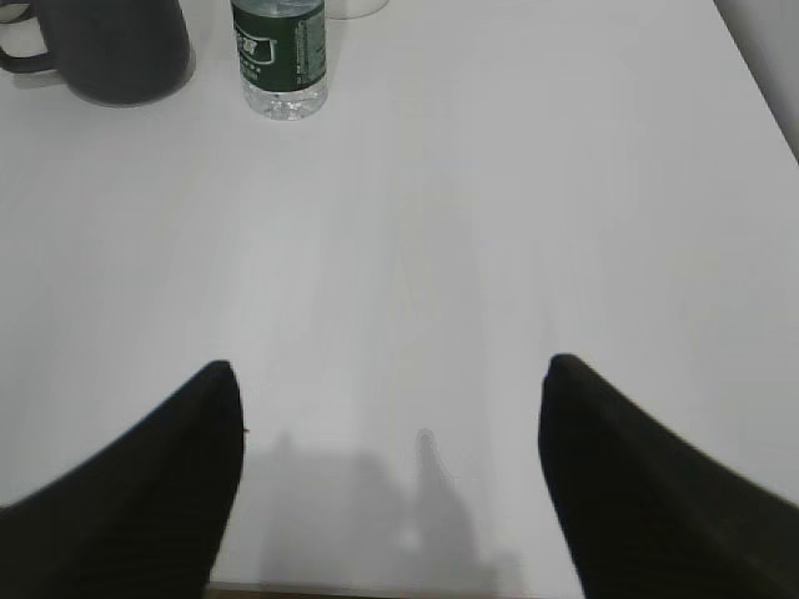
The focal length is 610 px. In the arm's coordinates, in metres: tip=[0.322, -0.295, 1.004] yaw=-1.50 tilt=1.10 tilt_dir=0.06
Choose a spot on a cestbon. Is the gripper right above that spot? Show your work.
Cestbon: pixel (279, 56)
Where the gripper would land: (382, 592)
Error right in the picture ≈ -0.062 m
Error up in the picture ≈ 0.279 m
Picture right, in the arm's axes = (cos(yaw), sin(yaw)) = (cos(-1.50), sin(-1.50)) = (0.071, -0.997)
Picture up, in the arm's axes = (-sin(yaw), cos(yaw)) = (0.997, 0.071)
Move = error right · picture right + error up · picture up = -0.062 · (0.071, -0.997) + 0.279 · (0.997, 0.071) = (0.274, 0.082) m
New position = tip + move = (0.322, -0.295) + (0.274, 0.082) = (0.596, -0.213) m
Length of the move = √(0.274² + 0.082²) = 0.286 m
Lined up (within 0.02 m)? 0.286 ≥ 0.02, so no
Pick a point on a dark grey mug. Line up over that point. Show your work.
Dark grey mug: pixel (114, 51)
Where the gripper would land: (382, 592)
Error right in the picture ≈ -0.162 m
Error up in the picture ≈ 0.287 m
Picture right, in the arm's axes = (cos(yaw), sin(yaw)) = (cos(-1.50), sin(-1.50)) = (0.071, -0.997)
Picture up, in the arm's axes = (-sin(yaw), cos(yaw)) = (0.997, 0.071)
Move = error right · picture right + error up · picture up = -0.162 · (0.071, -0.997) + 0.287 · (0.997, 0.071) = (0.275, 0.182) m
New position = tip + move = (0.322, -0.295) + (0.275, 0.182) = (0.597, -0.113) m
Length of the move = √(0.275² + 0.182²) = 0.330 m
Lined up to begin with (within 0.02 m)? 0.330 ≥ 0.02, so no
